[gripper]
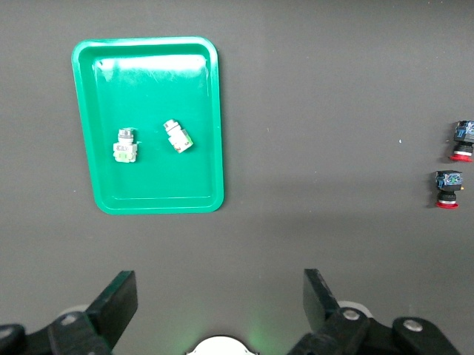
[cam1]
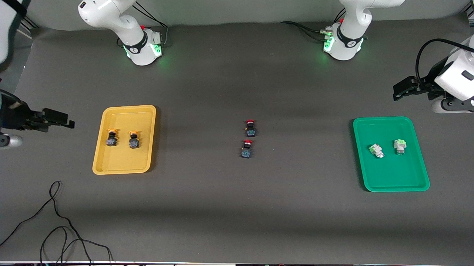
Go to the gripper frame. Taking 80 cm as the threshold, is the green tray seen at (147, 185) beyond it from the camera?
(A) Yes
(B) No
B
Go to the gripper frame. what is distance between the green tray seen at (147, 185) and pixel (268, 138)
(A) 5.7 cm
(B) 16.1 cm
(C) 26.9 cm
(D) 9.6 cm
C
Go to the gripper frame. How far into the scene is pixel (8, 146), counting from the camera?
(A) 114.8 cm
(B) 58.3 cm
B
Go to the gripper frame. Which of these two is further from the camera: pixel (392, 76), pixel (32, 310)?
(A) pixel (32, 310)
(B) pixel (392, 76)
A
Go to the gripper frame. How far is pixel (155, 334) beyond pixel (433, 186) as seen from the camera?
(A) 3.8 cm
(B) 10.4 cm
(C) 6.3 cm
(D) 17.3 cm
B
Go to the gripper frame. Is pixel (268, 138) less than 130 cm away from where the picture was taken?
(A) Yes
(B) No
A
